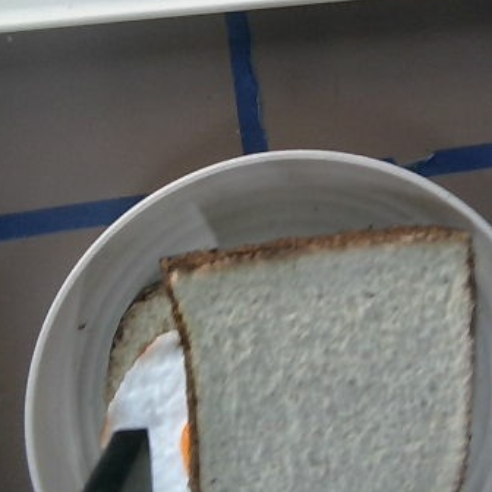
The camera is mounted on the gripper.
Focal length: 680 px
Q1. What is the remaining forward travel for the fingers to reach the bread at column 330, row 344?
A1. 7.3 cm

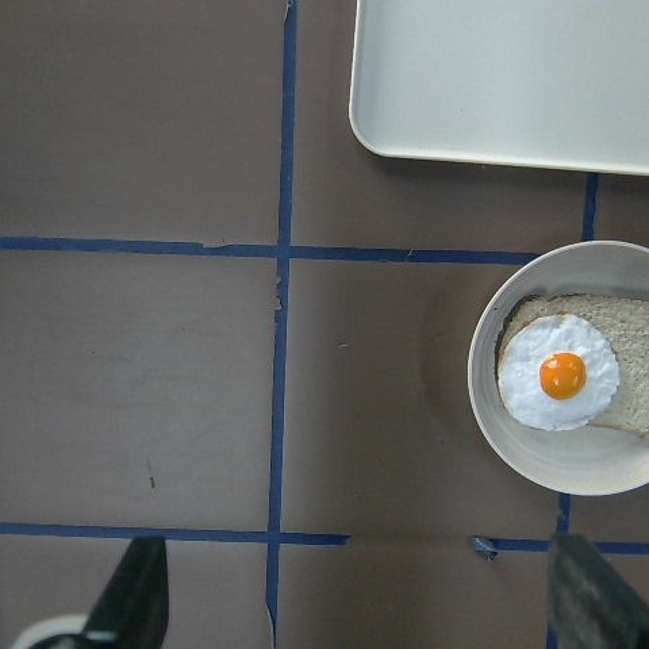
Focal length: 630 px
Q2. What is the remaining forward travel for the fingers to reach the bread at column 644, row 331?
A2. 32.7 cm

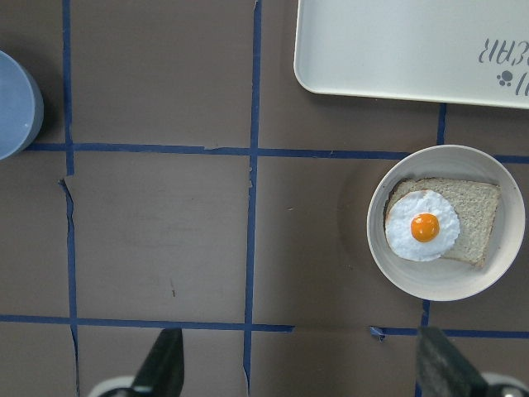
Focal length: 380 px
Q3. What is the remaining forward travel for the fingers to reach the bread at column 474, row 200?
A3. 32.7 cm

